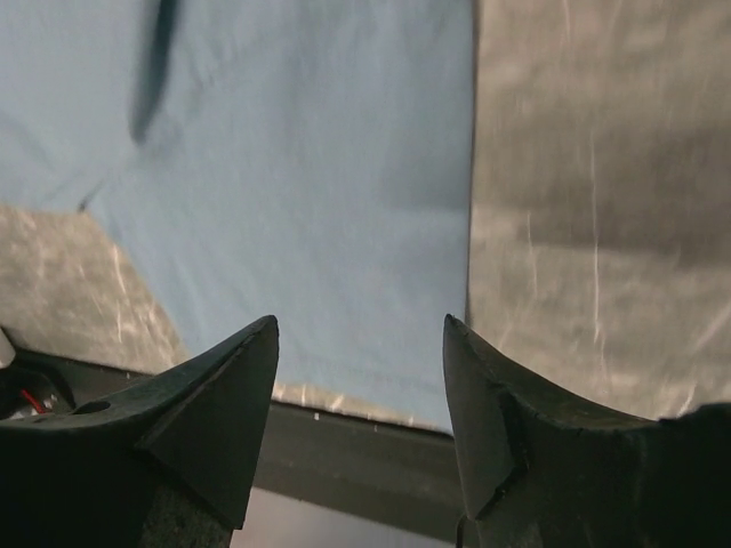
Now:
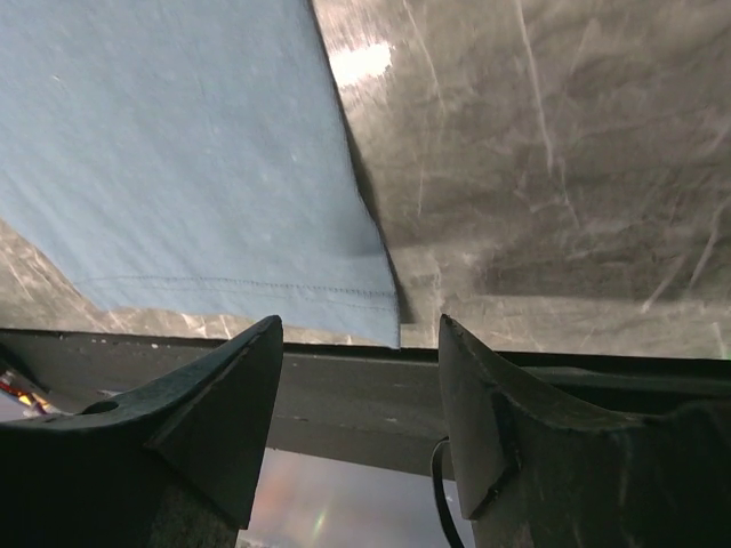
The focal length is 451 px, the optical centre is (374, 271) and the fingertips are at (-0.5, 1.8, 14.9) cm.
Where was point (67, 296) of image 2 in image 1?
[160, 345]
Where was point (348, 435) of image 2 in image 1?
[381, 496]
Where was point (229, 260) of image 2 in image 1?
[337, 351]
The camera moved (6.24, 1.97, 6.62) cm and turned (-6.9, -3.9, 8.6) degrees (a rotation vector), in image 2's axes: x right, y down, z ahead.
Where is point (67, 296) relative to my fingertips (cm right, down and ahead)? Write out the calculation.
Match in image 1: (160, 345)
Lens distortion: small
With the camera's turn undone = (160, 345) rotated by (6.9, 3.9, -8.6) degrees = (208, 316)
Parallax in x = 208 - 67 = 141 px
Pixels from centre = 208 - 374 = -166 px
Depth = (focal length * move right - pixels from centre * move ahead) / parallax = (451 * 6.24 - (-166) * 6.62) / 141 = (2814.24 - (-1098.92)) / 141 = 3913.16 / 141 = 27.8 cm
Right of the camera: about -19.2 cm
Down from the camera: about 1.5 cm
Offset = (right, down, depth) - fingertips = (-19.2, 1.5, 27.8) - (-0.5, 1.8, 14.9) = (-18.7, -0.3, 12.9) cm
Between the fingers? no
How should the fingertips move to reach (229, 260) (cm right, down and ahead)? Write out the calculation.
Match in image 1: (337, 351)
Lens distortion: small
With the camera's turn undone = (337, 351) rotated by (6.9, 3.9, -8.6) degrees = (376, 298)
Parallax in x = 376 - 229 = 147 px
Pixels from centre = 376 - 374 = 2 px
Depth = (focal length * move right - pixels from centre * move ahead) / parallax = (451 * 6.24 - 2 * 6.62) / 147 = (2814.24 - 13.24) / 147 = 2801 / 147 = 19.1 cm
Right of the camera = (x - centre x) * depth / focal length = (229 - 374) * 19.1 / 451 = -6.1 cm
Down from the camera = (y - centre y) * depth / focal length = (260 - 271) * 19.1 / 451 = -0.5 cm
Offset = (right, down, depth) - fingertips = (-6.1, -0.5, 19.1) - (-0.5, 1.8, 14.9) = (-5.6, -2.3, 4.2) cm
Between the fingers? no
